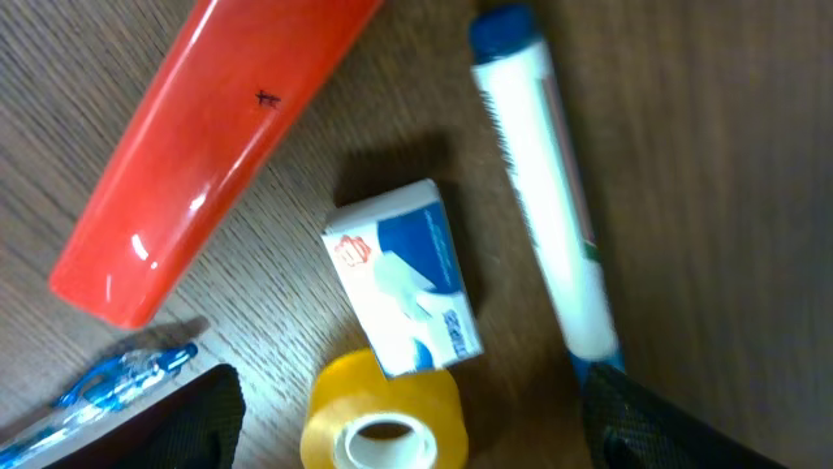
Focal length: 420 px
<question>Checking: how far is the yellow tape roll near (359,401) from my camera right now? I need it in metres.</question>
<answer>0.126 m</answer>
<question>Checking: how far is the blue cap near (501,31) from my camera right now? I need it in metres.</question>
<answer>0.088 m</answer>
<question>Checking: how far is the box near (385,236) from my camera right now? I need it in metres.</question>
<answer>0.105 m</answer>
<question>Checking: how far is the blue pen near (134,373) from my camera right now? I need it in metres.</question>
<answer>0.129 m</answer>
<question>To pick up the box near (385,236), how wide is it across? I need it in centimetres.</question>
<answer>3.0 cm</answer>
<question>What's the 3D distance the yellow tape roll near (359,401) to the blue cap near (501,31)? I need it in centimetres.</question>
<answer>10.6 cm</answer>
